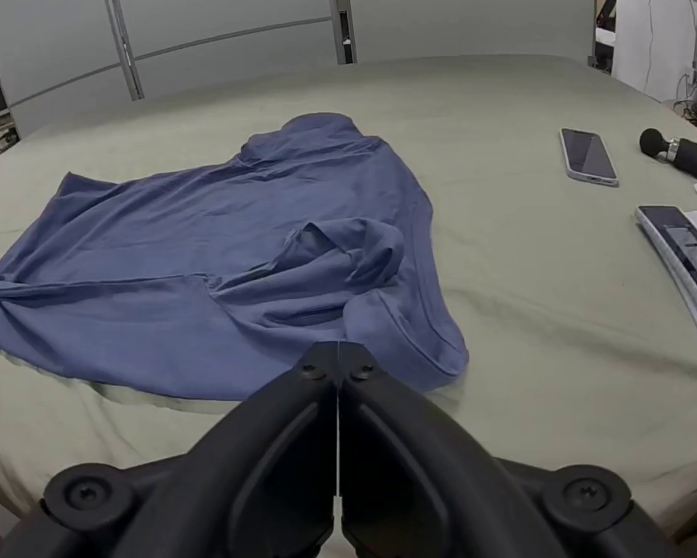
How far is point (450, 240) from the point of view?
13.89 inches

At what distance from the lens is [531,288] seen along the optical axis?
0.299 metres

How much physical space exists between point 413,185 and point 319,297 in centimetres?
19.4

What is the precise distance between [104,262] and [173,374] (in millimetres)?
207

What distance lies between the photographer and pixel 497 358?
26.0 centimetres

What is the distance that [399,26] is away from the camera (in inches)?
47.23

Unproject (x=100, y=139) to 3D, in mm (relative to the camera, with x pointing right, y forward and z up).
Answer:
(-634, 723, 322)

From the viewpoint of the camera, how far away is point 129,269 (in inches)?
14.28

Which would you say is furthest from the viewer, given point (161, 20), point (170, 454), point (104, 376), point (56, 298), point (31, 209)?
point (161, 20)

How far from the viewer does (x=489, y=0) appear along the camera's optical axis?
3.634 feet

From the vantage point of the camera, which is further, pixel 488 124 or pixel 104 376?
pixel 488 124

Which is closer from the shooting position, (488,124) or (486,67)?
(488,124)

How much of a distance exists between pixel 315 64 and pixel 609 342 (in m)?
1.477

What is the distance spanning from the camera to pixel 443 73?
0.766 metres

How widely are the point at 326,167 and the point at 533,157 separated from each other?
296 mm

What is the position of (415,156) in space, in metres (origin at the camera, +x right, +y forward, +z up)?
(0.095, 0.478, 0.169)

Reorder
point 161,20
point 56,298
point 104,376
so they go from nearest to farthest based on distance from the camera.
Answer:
point 104,376
point 56,298
point 161,20

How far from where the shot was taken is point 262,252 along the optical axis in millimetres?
363

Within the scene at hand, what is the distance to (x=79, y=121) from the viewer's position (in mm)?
927

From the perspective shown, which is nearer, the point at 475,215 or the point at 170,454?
the point at 170,454

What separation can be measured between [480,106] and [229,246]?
1.701ft

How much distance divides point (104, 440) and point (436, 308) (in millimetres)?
289

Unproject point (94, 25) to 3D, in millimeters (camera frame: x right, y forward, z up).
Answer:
(-1187, 1081, 1091)
